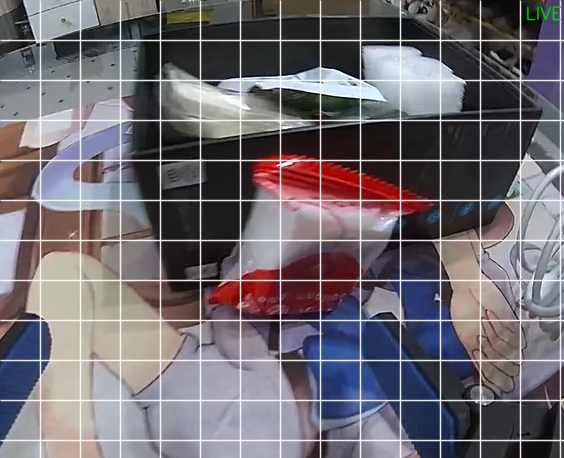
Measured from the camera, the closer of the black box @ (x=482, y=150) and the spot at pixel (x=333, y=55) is the black box @ (x=482, y=150).
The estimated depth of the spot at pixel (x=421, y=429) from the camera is 79 mm.
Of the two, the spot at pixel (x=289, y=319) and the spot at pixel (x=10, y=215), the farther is the spot at pixel (x=10, y=215).
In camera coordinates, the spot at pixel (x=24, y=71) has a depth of 406 mm.
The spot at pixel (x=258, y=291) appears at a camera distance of 124 mm.
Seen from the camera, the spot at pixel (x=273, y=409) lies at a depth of 124 mm.
